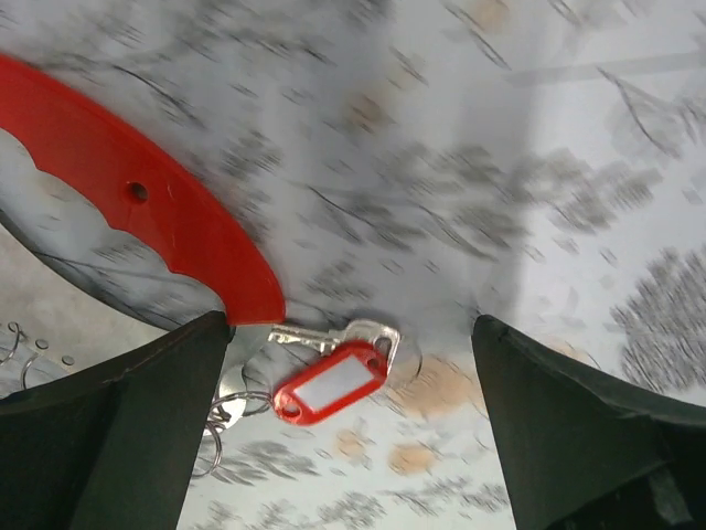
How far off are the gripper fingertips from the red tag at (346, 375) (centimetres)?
2.1 cm.
